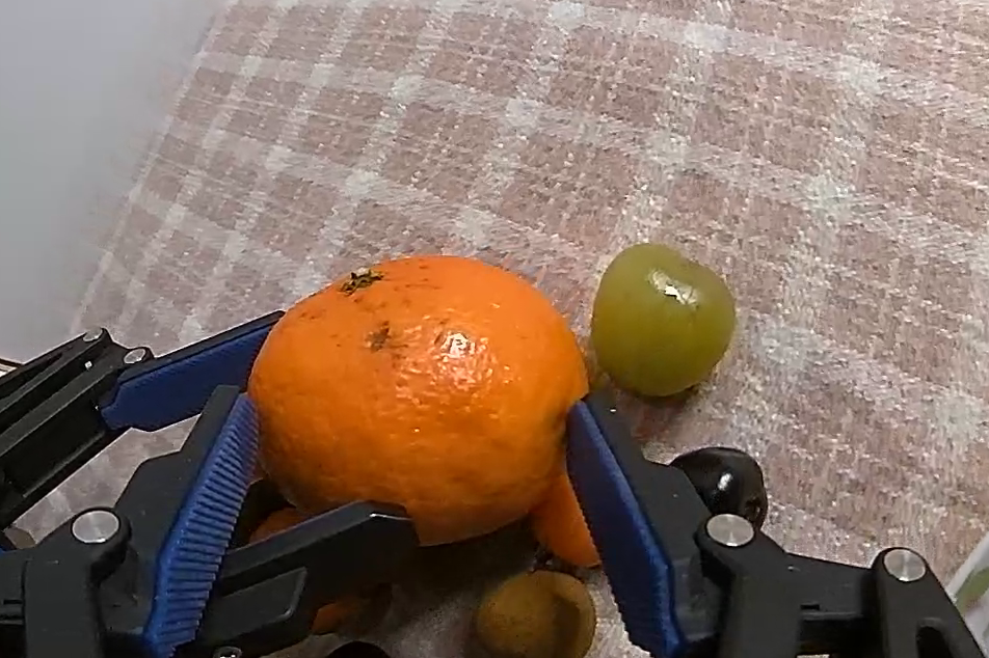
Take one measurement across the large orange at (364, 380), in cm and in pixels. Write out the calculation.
Real size ≈ 6.0 cm
Endpoints: (257, 353), (563, 431)
Size in the image = √((563 − 257)² + (431 − 353)²) = 316 px
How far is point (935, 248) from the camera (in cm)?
11.4
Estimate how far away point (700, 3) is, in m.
0.17
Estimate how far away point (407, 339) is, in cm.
10.9
